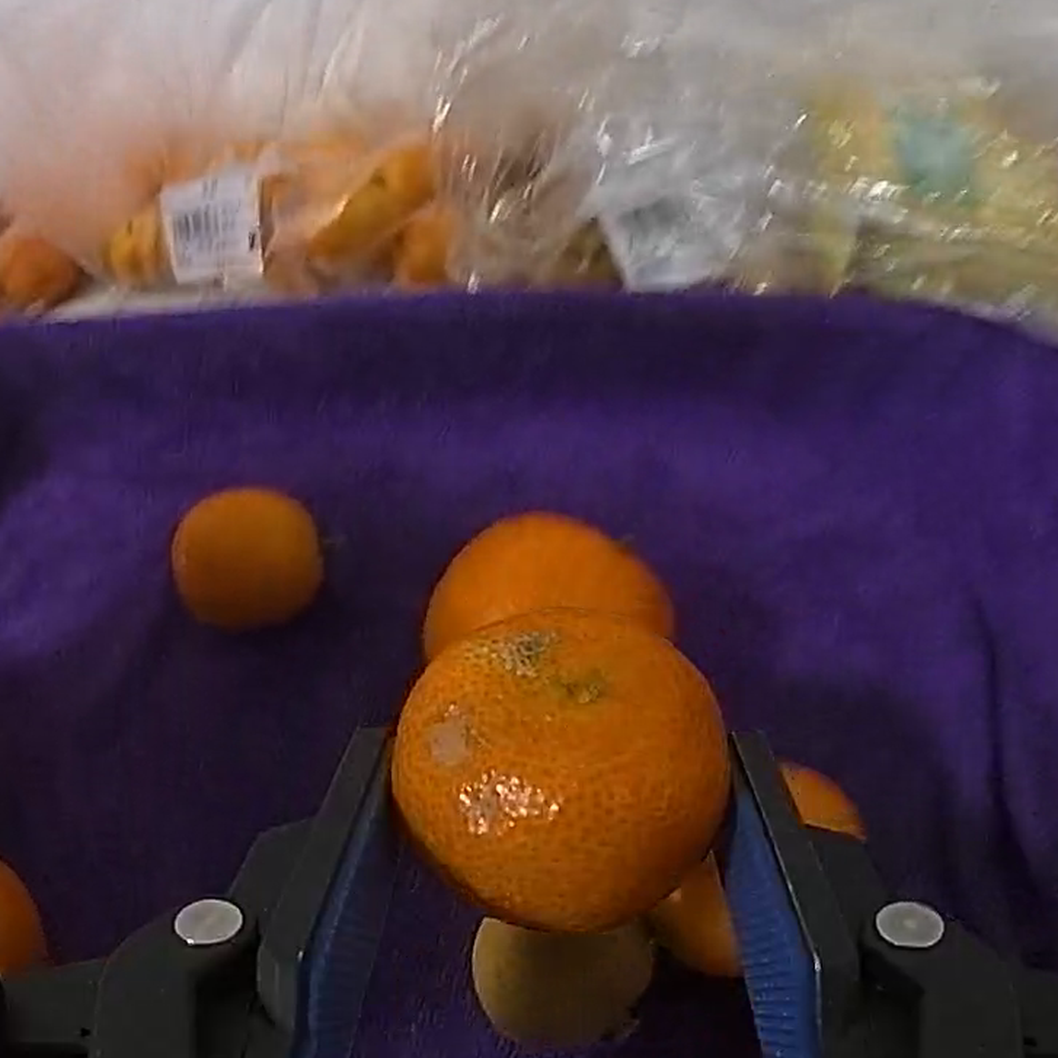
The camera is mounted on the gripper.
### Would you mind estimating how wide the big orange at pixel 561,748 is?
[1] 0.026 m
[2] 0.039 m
2

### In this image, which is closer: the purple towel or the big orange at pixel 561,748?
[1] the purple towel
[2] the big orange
2

